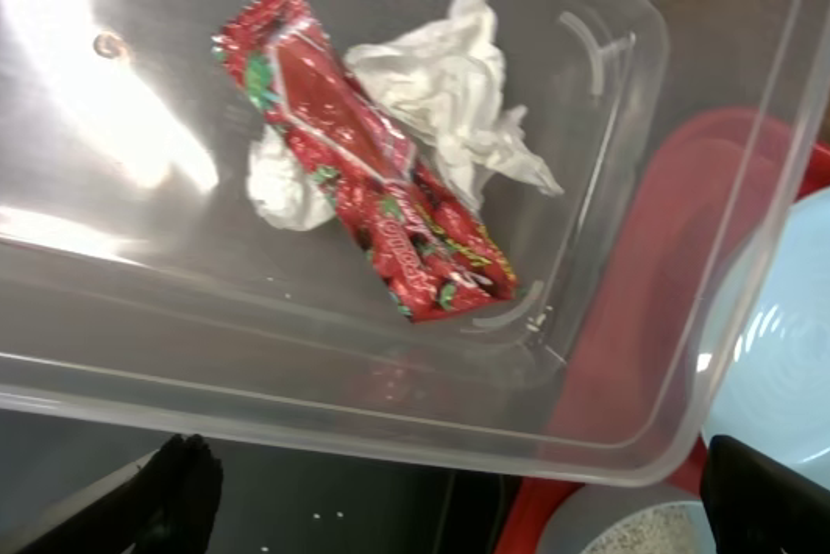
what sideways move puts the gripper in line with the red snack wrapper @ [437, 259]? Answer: left 0.9 cm
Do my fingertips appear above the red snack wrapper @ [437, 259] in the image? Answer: no
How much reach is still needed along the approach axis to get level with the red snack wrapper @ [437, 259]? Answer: ~11.3 cm
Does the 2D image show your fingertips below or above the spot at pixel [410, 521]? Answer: above
